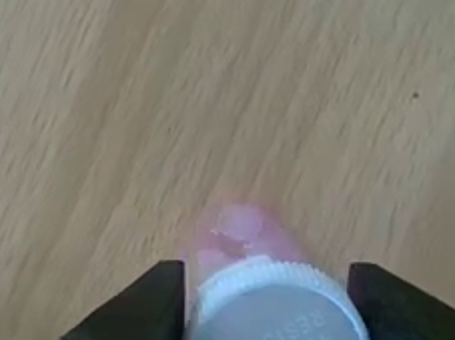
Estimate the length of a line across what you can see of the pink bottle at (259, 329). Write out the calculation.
Physical size ≈ 2.4 cm
Edge pixels: (189, 329), (363, 329)
Apparent size = 363 - 189 = 174 px
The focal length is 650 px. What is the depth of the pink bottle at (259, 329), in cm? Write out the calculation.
Distance = focal length × physical size / apparent size = 650 × 2.4 / 174 = 9.0 cm
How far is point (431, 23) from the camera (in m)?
0.148
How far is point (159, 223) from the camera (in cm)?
15.4
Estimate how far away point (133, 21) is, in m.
0.152
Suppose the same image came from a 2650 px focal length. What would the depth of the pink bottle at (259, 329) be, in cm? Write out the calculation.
Distance = focal length × physical size / apparent size = 2650 × 2.4 / 174 = 36.6 cm
